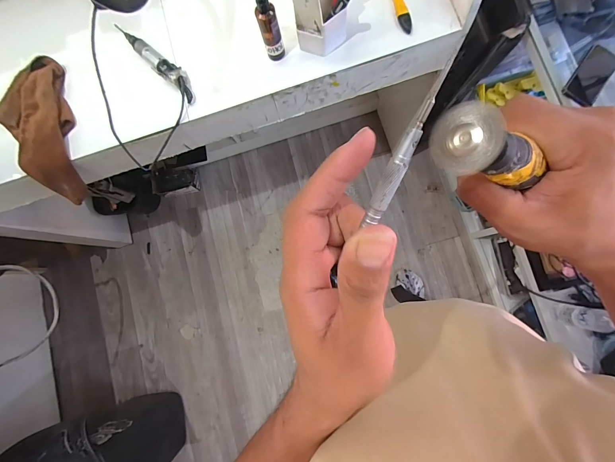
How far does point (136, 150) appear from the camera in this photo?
0.663 metres

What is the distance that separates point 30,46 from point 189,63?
484 millimetres

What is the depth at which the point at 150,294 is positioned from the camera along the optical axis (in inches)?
54.06

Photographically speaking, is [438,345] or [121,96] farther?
[121,96]

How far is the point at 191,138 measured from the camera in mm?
719

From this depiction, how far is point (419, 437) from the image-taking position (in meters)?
0.179

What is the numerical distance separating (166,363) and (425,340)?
136.6cm

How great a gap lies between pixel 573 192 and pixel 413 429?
0.541 feet

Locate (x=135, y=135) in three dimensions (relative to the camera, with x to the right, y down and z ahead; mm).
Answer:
(-389, -216, 689)

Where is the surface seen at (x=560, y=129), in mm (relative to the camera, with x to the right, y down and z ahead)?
(131, -53, 158)

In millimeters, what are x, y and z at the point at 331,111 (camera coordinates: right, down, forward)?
(106, -526, 1343)

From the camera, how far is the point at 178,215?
4.680ft

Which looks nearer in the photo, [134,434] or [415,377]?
[415,377]

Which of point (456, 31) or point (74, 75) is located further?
point (74, 75)

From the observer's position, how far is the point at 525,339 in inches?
10.28

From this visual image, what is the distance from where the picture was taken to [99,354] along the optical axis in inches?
53.43

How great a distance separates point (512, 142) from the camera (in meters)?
0.135

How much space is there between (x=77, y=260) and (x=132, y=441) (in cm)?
74.5

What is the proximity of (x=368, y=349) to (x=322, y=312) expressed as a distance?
2.8cm

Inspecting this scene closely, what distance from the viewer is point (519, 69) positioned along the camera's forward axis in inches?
39.69

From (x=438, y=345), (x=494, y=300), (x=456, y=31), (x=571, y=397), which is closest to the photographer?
(x=571, y=397)

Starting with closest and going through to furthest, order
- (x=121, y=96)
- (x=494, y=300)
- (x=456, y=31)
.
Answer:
(x=456, y=31)
(x=121, y=96)
(x=494, y=300)

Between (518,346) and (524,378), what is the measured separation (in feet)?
0.184
